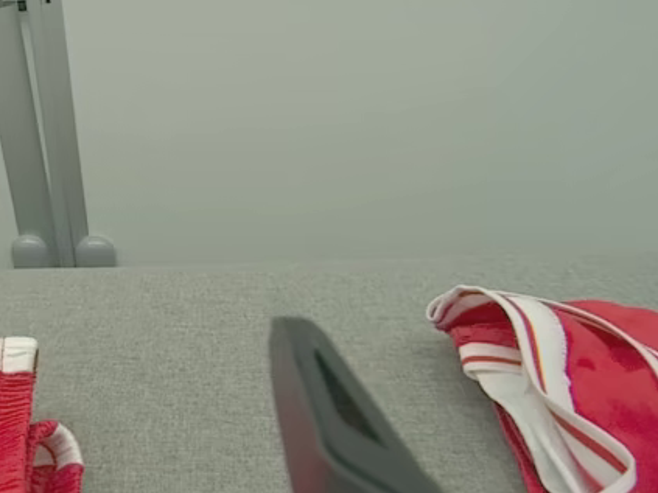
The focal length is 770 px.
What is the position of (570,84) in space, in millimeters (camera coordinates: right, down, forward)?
(187, -131, 717)

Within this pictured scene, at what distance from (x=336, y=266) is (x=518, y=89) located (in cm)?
32.2

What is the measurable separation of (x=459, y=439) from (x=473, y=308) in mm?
59

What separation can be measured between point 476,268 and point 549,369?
0.157 metres

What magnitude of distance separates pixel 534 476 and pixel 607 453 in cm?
3.1

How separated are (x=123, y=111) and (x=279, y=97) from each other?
0.449 ft

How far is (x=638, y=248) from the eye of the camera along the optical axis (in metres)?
0.801

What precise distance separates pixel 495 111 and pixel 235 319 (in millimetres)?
395

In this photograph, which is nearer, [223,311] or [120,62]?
[223,311]

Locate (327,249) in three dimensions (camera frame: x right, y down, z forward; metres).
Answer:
(-0.004, 0.003, 0.769)

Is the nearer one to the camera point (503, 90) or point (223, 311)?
point (223, 311)

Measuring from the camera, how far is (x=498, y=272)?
468mm

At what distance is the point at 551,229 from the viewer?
2.568ft

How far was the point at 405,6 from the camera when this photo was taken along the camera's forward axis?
0.667 meters

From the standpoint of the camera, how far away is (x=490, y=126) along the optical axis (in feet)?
2.387

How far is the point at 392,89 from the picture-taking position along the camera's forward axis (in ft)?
2.291

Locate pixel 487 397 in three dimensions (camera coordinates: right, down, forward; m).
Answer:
(0.064, 0.064, 0.357)

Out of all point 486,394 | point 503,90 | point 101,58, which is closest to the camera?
point 486,394

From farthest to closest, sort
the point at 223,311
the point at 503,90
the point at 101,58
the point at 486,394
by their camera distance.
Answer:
the point at 503,90, the point at 101,58, the point at 223,311, the point at 486,394

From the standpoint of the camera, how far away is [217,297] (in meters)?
0.424

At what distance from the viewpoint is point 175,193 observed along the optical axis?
28.48 inches

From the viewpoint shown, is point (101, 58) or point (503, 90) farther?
point (503, 90)

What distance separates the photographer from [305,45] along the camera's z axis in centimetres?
67.0
